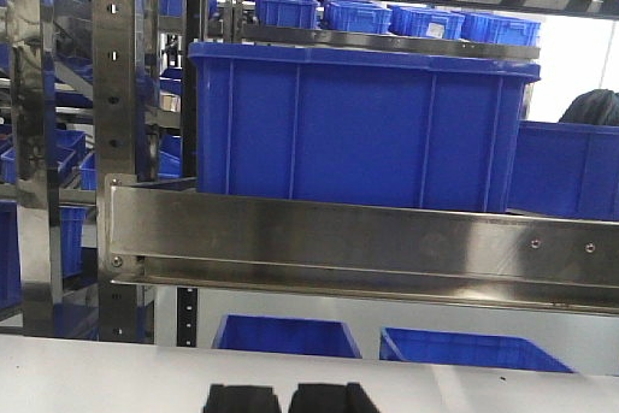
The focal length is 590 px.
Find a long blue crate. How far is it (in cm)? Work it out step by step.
Position in the image: (359, 127)
Edge pixels: (199, 117), (515, 137)
Size in pixels = √((515 − 199)² + (137 − 117)²) = 317 px
Real size ≈ 32.7 cm
Distance = focal length × real size ÷ size in pixels = 590 × 32.7 ÷ 317 = 60.9 cm
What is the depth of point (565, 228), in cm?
62.8
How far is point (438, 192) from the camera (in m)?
0.627
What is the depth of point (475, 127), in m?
0.617
